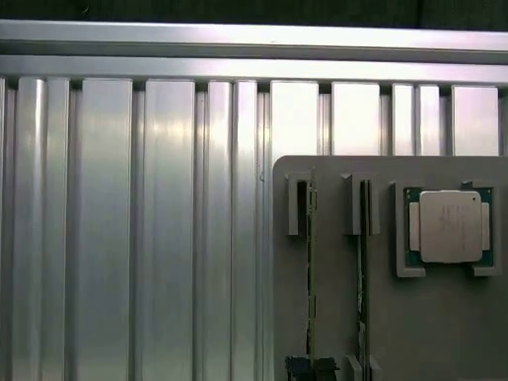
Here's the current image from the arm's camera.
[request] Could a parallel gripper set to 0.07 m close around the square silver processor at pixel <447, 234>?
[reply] Yes
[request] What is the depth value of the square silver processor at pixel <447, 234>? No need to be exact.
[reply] It's about 23 cm away.
